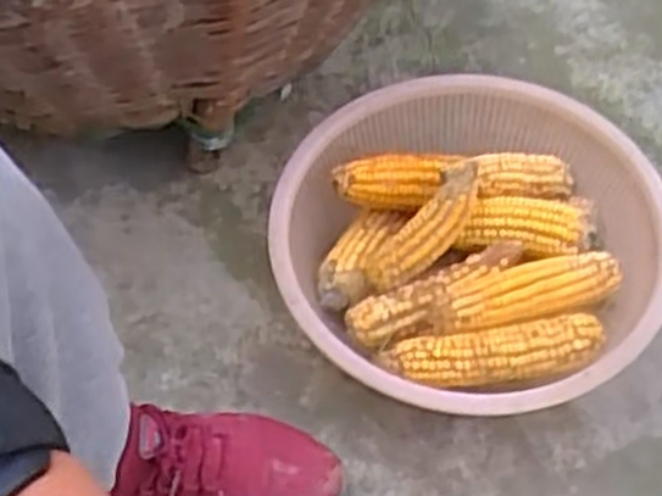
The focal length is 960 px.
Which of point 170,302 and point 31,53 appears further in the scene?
point 170,302

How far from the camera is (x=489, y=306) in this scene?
2.202ft

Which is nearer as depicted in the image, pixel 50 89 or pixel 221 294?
pixel 50 89

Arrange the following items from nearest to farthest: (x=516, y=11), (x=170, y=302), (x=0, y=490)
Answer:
(x=0, y=490) < (x=170, y=302) < (x=516, y=11)

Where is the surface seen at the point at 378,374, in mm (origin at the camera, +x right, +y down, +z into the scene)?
(32, 84, 642)

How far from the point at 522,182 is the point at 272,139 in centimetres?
23.8

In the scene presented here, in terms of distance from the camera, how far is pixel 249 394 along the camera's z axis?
0.735 meters

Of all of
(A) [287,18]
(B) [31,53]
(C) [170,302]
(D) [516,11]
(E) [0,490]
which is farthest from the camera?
(D) [516,11]

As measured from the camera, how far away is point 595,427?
70.7 centimetres

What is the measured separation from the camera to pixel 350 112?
765 millimetres

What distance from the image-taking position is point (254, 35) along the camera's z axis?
0.699 m

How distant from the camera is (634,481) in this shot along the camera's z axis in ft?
2.252

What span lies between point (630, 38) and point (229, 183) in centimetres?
40.3

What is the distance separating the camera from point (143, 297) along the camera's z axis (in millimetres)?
786

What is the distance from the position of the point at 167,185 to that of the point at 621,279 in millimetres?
382

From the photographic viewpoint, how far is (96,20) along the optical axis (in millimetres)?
626

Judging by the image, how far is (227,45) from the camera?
694 mm

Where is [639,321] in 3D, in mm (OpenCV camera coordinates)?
(208, 49, 656)

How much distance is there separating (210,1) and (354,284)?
0.762ft

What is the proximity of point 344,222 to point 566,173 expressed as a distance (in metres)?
0.179

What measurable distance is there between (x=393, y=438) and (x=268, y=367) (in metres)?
0.110

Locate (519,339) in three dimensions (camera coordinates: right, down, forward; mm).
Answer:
(131, 63, 670)

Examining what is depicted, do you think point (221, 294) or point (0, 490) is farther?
point (221, 294)
